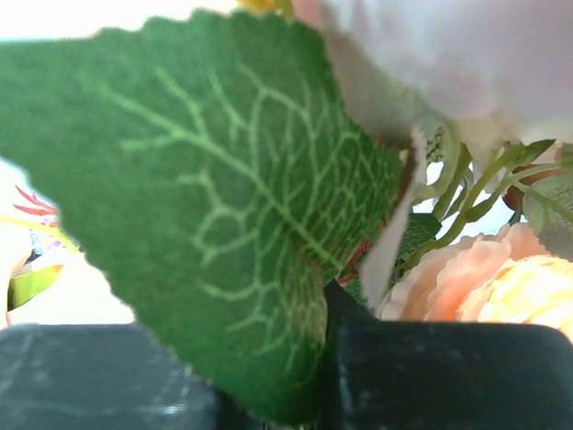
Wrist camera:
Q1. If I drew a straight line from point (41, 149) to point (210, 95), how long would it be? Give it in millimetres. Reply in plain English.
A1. 18 millimeters or so.

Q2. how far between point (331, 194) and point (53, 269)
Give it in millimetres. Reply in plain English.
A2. Best guess: 150 millimeters.

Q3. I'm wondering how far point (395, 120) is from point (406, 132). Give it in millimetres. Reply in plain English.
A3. Around 5 millimeters, point to point.

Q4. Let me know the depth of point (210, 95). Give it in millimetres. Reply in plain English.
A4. I'd estimate 45 millimeters.

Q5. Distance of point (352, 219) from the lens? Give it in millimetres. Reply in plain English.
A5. Roughly 76 millimeters from the viewpoint.

